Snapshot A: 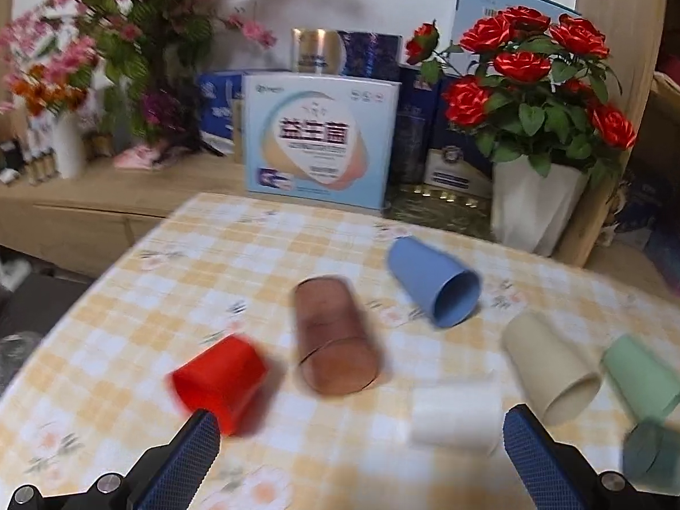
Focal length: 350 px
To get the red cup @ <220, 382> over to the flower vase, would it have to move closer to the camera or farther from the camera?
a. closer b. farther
b.
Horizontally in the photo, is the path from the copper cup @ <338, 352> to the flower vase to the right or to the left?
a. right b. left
a.
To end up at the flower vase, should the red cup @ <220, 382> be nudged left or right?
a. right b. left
a.
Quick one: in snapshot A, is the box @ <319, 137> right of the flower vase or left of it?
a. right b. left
b.
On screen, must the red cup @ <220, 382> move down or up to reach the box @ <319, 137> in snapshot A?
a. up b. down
a.
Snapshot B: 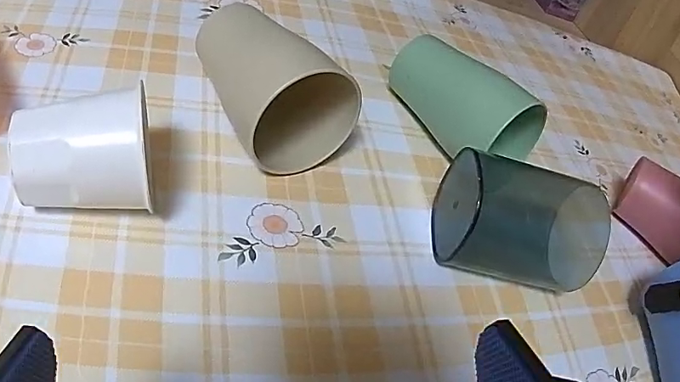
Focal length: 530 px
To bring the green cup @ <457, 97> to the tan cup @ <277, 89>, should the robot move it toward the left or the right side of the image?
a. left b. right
a.
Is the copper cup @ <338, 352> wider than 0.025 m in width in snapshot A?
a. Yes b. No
a.
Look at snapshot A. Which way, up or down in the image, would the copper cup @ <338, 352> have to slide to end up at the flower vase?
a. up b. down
a.
